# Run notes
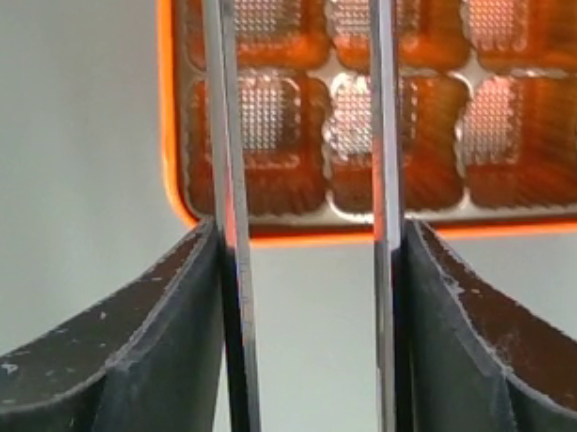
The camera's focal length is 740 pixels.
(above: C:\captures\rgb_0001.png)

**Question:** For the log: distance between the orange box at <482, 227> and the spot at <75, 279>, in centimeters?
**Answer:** 14.4

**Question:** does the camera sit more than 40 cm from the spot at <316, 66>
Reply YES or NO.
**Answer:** NO

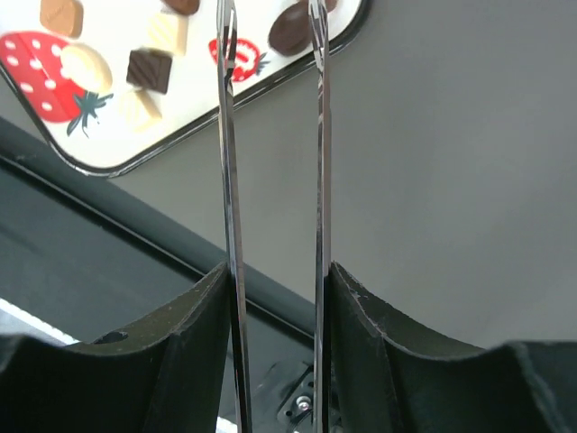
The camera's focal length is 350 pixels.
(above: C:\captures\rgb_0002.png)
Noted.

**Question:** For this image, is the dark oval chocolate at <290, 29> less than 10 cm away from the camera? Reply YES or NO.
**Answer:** NO

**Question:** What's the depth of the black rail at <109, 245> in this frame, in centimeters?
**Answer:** 30.6

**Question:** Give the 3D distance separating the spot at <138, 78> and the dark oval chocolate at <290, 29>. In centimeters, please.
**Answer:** 11.5

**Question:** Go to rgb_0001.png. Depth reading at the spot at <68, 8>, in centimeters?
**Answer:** 24.5

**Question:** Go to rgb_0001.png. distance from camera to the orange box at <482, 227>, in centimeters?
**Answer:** 22.5

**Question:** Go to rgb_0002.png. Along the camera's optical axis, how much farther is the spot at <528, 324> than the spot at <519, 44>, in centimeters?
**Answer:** 5.9

